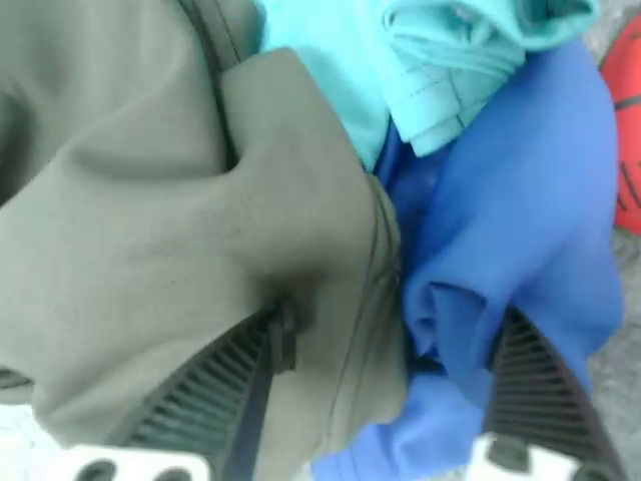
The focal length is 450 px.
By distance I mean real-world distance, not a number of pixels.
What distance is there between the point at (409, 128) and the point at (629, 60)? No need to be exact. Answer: About 9 centimeters.
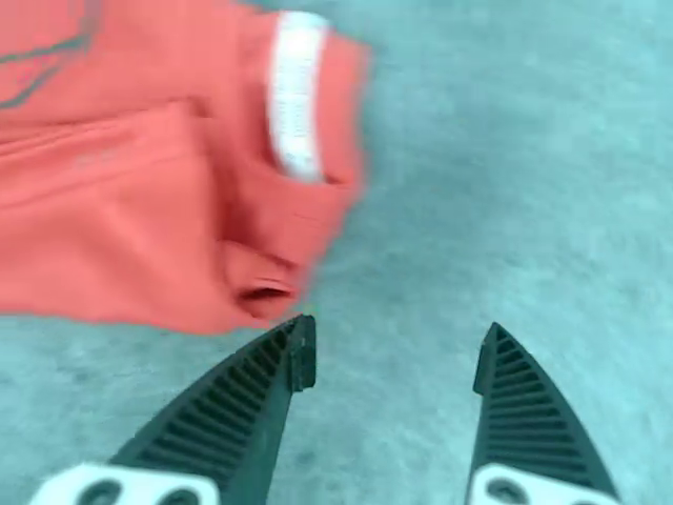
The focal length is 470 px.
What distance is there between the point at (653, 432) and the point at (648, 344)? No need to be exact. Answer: About 5 centimeters.
